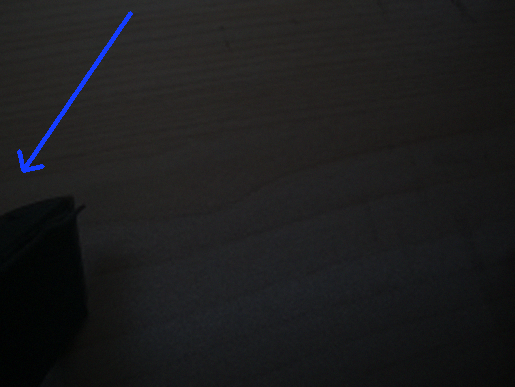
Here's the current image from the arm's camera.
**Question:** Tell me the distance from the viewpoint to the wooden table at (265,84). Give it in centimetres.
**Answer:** 12.3cm

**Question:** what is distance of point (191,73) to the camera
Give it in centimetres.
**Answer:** 12.5cm

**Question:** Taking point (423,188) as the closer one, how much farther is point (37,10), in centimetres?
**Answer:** 2.4cm

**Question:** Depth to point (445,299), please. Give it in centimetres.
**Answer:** 10.0cm

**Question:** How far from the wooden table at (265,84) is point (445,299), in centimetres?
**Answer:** 6.6cm

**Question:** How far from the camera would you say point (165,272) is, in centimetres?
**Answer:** 10.4cm

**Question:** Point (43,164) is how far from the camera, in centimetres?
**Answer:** 11.5cm

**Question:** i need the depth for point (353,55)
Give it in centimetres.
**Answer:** 12.7cm

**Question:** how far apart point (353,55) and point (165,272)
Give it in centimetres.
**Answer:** 7.2cm

